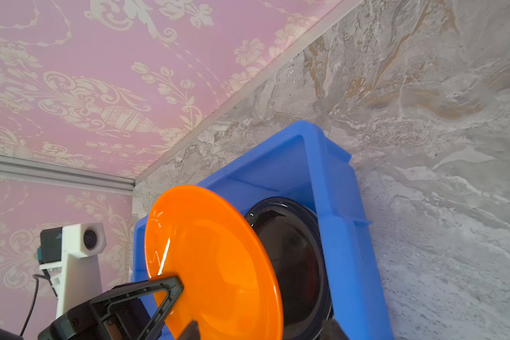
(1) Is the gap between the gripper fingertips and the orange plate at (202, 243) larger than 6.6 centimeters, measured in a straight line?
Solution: Yep.
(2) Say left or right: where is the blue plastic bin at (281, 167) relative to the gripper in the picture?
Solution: right
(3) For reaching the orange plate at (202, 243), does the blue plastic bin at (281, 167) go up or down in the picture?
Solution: down
